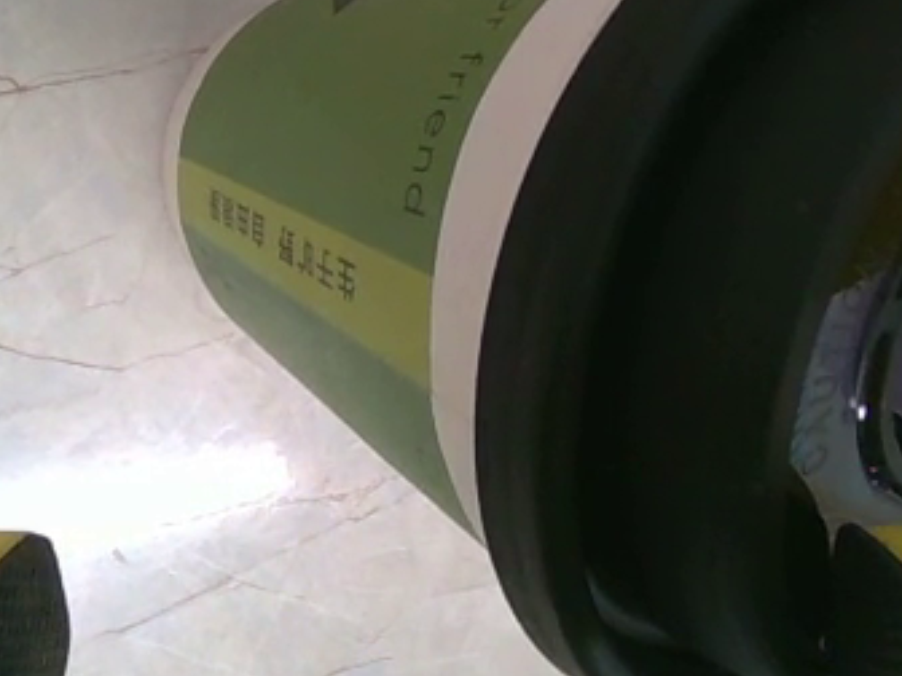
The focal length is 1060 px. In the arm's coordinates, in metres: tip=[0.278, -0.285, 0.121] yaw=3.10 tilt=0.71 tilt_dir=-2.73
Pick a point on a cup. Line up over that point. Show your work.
Cup: at (398, 213)
Spot straight below the gripper: (442, 584)
Offset right in the picture ≈ 0.006 m (as if seen from straight overhead; perspective puts the point's pixel left of the landing spot)
Offset up in the picture ≈ 0.030 m
Picture right, in the arm's axes = (cos(yaw), sin(yaw)) = (cos(3.10), sin(3.10)) = (-0.999, 0.042)
Picture up, in the arm's axes = (-sin(yaw), cos(yaw)) = (-0.042, -0.999)
Move = offset right × picture right + offset up × picture up = 0.006 × (-0.999, 0.042) + 0.030 × (-0.042, -0.999) = (-0.007, -0.030) m
Target = tip + move = (0.278, -0.285) + (-0.007, -0.030) = (0.271, -0.315) m
Distance to move = √((-0.007)² + (-0.030)²) = 0.031 m
Already lined up (within 0.02 m)? 0.031 ≥ 0.02, so no
